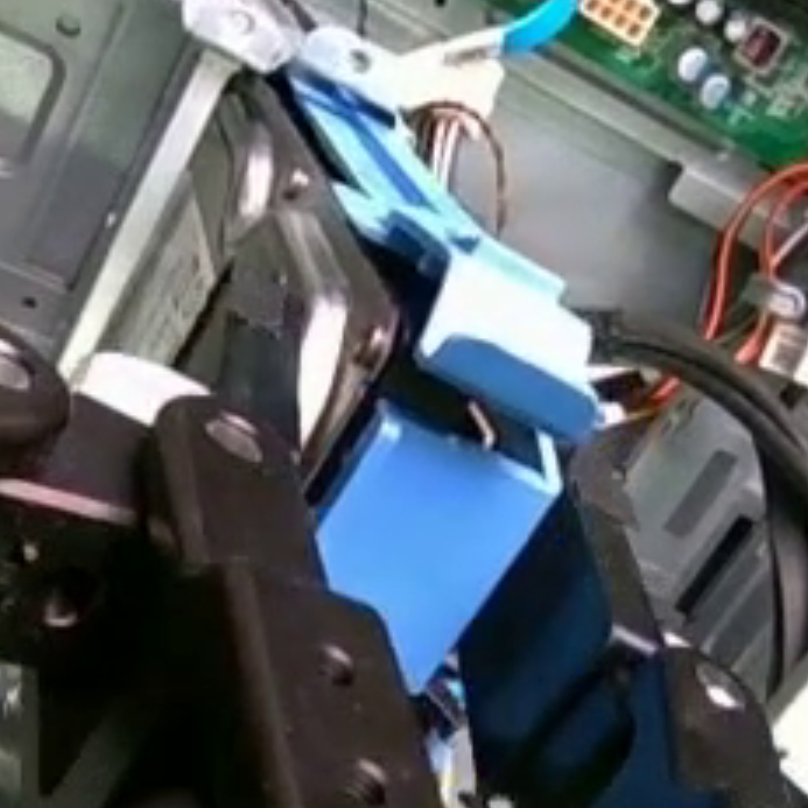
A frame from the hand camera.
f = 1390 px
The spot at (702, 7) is 23 millimeters above the table.
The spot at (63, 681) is 275 millimeters above the table.
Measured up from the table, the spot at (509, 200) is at 0 millimeters.
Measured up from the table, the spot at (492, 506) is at 251 millimeters.
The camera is 365 millimeters above the table.
